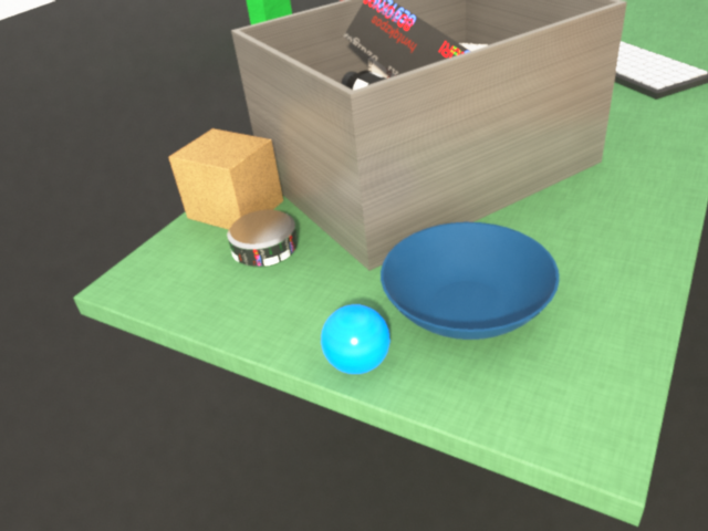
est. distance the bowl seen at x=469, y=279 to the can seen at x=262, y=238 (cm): 25.2
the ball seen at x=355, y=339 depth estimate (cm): 57.2
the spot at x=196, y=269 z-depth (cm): 78.1
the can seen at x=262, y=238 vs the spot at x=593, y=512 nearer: can seen at x=262, y=238
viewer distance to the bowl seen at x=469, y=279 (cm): 70.5
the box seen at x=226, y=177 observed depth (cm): 78.6
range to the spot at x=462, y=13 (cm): 99.9
